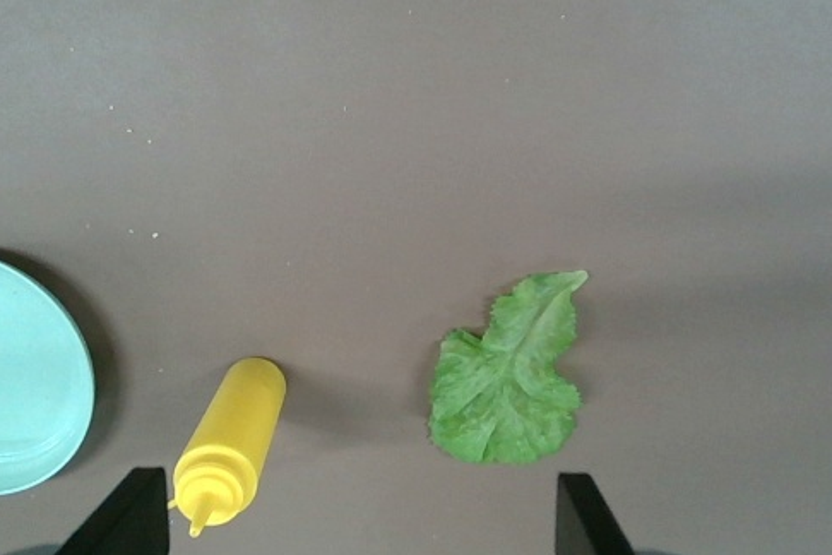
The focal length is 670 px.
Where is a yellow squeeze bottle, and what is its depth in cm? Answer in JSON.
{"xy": [219, 466], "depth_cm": 35.8}
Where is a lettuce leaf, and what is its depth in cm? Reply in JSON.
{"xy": [504, 406], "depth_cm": 50.0}
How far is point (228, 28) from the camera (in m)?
0.45
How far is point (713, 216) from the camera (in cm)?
47.2
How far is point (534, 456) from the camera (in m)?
0.51
